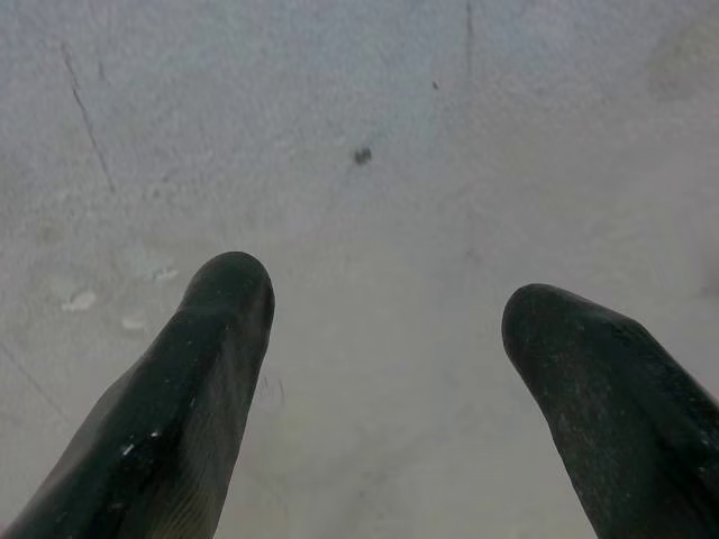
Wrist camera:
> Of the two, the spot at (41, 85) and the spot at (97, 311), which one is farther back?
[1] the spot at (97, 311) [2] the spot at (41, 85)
[1] the spot at (97, 311)
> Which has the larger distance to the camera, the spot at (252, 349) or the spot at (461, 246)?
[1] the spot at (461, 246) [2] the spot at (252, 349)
[1] the spot at (461, 246)
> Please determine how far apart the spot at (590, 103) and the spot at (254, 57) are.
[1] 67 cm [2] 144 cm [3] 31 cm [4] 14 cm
[4] 14 cm
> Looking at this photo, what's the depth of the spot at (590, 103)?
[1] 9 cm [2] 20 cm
[2] 20 cm
